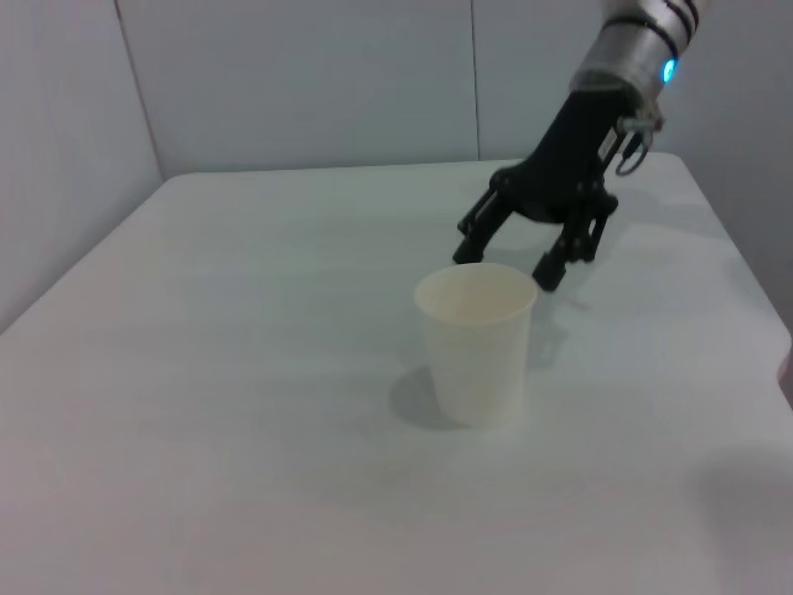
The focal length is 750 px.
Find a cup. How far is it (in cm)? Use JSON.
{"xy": [475, 306], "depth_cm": 45.9}
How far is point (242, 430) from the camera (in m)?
0.474
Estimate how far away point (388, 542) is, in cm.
38.4
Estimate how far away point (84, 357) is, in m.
0.566
